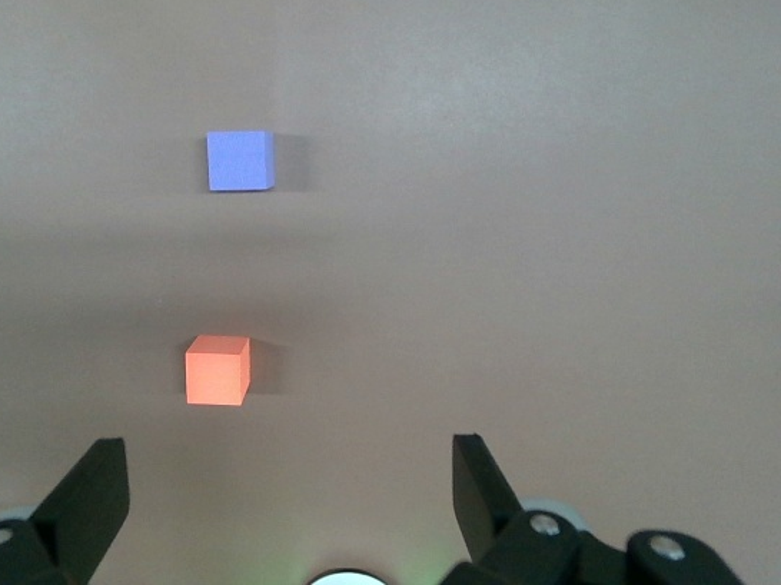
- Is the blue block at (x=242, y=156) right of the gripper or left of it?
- Looks like left.
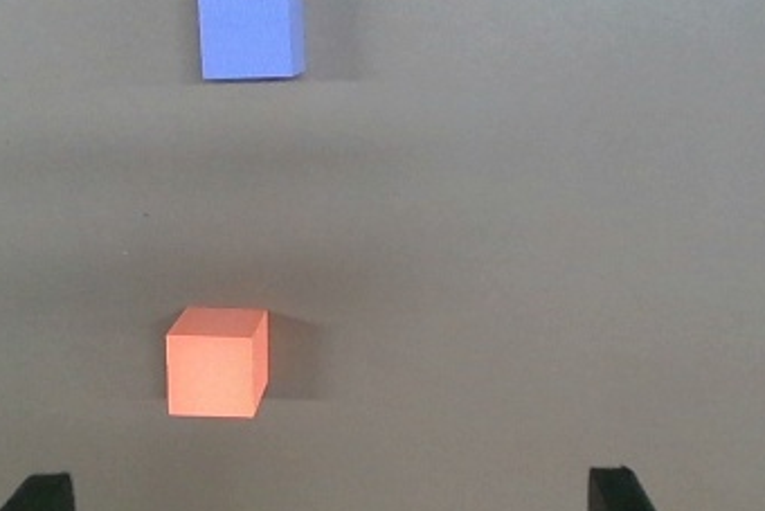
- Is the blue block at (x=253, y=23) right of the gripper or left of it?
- Looks like left.
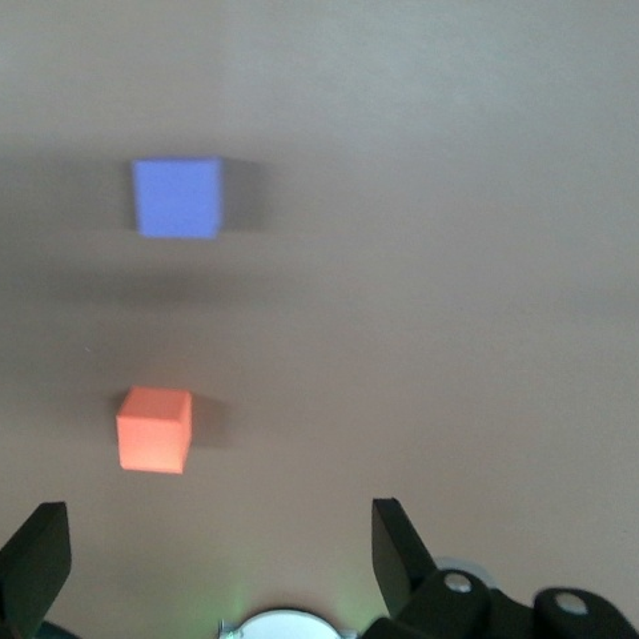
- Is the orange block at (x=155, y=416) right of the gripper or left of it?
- Looks like left.
